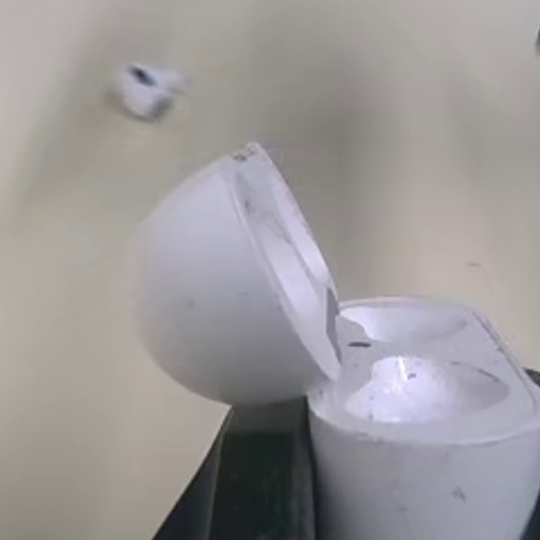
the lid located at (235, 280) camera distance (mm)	75
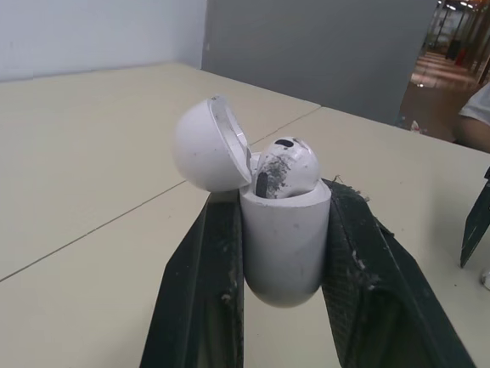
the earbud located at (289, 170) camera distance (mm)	72
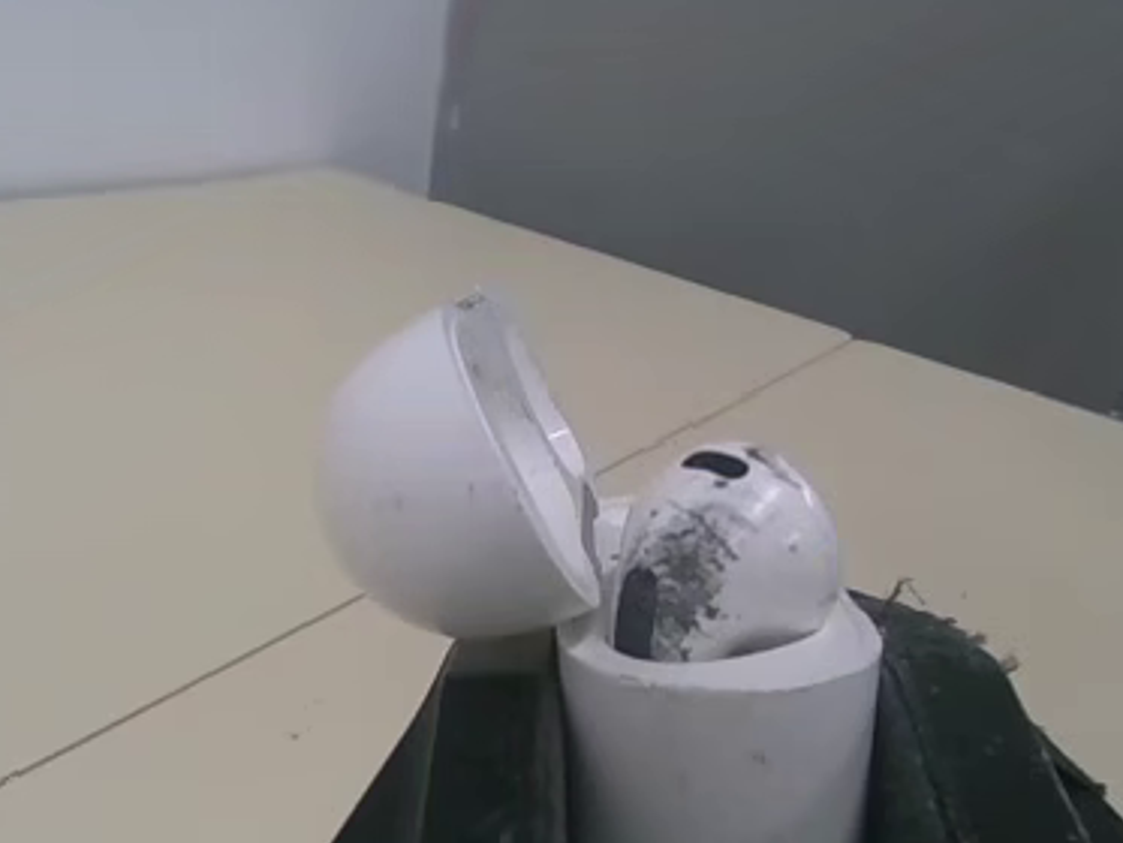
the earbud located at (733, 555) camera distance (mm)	72
